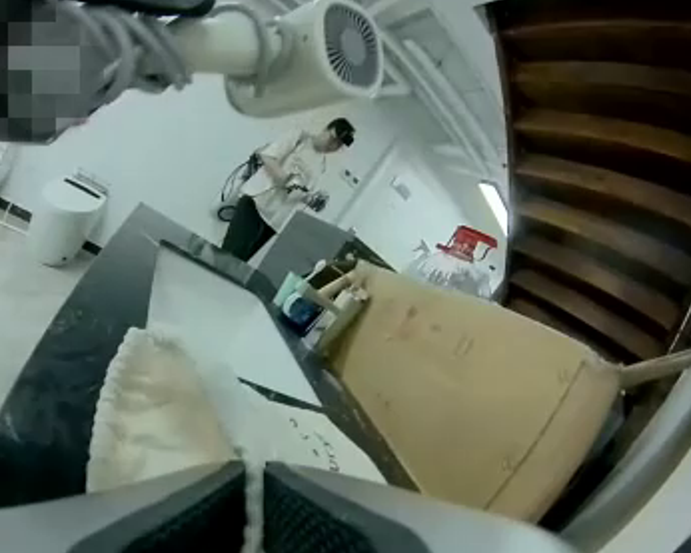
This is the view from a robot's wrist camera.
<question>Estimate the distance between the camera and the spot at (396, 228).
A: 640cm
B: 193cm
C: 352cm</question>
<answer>C</answer>
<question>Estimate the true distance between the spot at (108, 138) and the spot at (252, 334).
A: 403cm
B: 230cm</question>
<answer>B</answer>
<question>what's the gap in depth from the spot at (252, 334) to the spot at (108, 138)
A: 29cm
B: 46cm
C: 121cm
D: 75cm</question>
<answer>C</answer>
